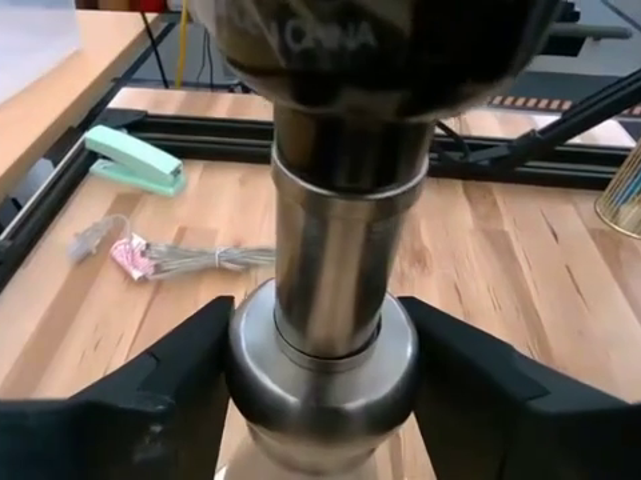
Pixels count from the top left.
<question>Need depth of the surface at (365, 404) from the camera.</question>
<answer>About 79 millimeters.</answer>
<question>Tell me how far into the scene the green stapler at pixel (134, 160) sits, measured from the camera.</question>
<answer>Its depth is about 416 millimeters.</answer>
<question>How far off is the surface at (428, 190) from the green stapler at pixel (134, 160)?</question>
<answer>About 304 millimeters.</answer>
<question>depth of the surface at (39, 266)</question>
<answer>347 millimeters from the camera.</answer>
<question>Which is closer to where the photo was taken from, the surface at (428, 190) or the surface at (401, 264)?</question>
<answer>It looks like the surface at (401, 264) is nearer.</answer>
